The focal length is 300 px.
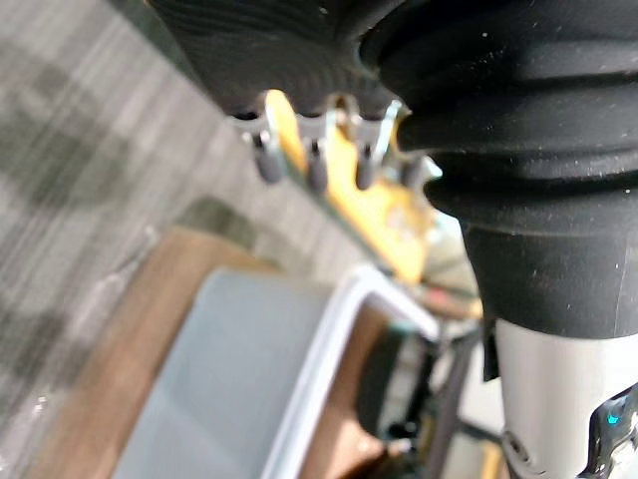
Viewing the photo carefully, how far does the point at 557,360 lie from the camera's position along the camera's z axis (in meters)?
0.08

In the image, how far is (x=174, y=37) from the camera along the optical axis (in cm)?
7.1

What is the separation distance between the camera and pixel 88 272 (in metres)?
0.52

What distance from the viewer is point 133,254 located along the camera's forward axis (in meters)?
0.57

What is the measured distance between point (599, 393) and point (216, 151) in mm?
727

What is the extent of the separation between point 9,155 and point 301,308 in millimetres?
465

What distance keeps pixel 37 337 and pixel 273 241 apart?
0.53 metres

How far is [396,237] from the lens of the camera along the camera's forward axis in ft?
3.27

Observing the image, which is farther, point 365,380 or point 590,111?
point 365,380

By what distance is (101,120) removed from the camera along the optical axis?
498 millimetres

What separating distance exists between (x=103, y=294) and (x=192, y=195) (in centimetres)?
25.2

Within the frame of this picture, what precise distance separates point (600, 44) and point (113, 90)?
2.141 feet

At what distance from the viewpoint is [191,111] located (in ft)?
2.02

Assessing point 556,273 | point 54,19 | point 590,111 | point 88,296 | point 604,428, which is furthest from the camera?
point 88,296

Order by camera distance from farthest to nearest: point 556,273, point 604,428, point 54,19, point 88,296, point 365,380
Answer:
1. point 88,296
2. point 54,19
3. point 365,380
4. point 604,428
5. point 556,273

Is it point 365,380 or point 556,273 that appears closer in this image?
point 556,273

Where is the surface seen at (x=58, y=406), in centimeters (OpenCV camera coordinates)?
(-46.6, 26.9, 51.4)

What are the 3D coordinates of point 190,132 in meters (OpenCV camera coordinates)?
(-0.287, -0.240, 0.622)

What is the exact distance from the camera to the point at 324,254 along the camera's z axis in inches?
44.14

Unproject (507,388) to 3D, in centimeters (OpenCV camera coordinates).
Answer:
(5.9, 4.6, 10.2)

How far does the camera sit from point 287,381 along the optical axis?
344 millimetres

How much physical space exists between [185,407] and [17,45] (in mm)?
544
